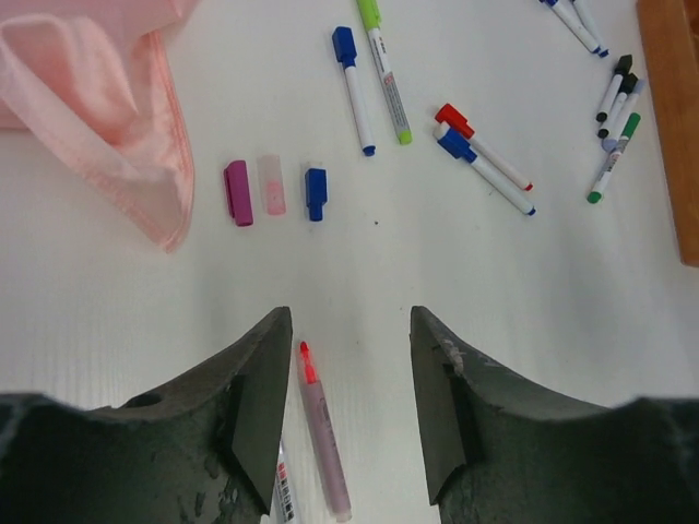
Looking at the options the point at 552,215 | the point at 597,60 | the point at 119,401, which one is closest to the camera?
the point at 119,401

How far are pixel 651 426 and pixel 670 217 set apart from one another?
0.53 metres

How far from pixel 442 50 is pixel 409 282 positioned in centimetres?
21.9

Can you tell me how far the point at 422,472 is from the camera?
0.28 m

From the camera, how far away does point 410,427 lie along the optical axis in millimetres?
282

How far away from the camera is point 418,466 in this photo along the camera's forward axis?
0.912ft

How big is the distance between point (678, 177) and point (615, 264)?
149 millimetres

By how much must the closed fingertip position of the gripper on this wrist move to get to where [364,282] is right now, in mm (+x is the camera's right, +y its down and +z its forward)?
(8, -5, 145)

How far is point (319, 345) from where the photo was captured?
0.891ft

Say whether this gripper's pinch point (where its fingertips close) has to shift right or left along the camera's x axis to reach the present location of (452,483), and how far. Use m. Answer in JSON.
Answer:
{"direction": "right", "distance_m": 0.021}

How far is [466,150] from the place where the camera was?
0.35 metres

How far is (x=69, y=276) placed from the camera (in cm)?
22.8

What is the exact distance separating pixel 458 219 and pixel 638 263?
0.691ft

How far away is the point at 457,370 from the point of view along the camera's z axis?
0.291ft

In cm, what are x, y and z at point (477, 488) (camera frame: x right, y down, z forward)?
(2.0, 3.7, 6.9)

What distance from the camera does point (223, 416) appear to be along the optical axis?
7.0 cm

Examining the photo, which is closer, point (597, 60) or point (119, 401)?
point (119, 401)

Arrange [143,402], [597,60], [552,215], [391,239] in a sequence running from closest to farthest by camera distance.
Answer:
[143,402]
[391,239]
[552,215]
[597,60]

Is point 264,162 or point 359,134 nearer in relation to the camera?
point 264,162

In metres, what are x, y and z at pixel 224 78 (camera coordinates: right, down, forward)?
(-0.090, -0.126, 0.291)

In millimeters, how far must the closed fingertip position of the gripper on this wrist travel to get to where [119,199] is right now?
135

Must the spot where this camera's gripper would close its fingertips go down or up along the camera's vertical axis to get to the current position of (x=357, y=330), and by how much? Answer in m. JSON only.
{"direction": "down", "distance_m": 0.027}

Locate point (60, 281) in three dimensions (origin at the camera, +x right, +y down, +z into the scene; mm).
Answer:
(-158, 11, 226)

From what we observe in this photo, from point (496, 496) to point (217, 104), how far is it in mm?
286

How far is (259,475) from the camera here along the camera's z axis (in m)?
0.09

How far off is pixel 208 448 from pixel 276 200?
0.22 m
